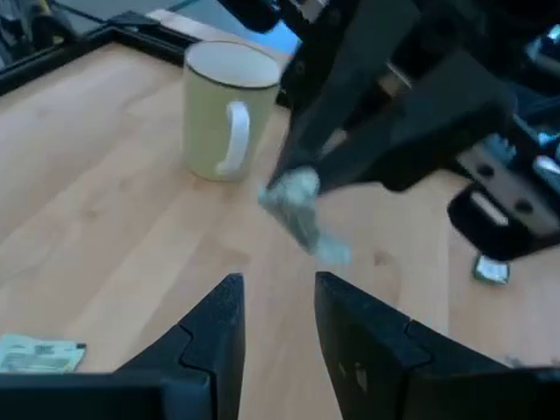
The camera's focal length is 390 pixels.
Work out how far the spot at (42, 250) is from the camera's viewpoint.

Its depth is about 30.4 cm.

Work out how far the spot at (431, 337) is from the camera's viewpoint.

Its depth is about 7.0 cm.

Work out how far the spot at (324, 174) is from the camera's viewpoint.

Its depth is about 11.8 cm.

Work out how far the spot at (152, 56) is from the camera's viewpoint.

Its depth is about 59.1 cm.

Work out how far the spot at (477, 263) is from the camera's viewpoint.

Its depth is about 43.6 cm.

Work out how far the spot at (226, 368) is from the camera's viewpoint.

Its depth is about 6.6 cm.

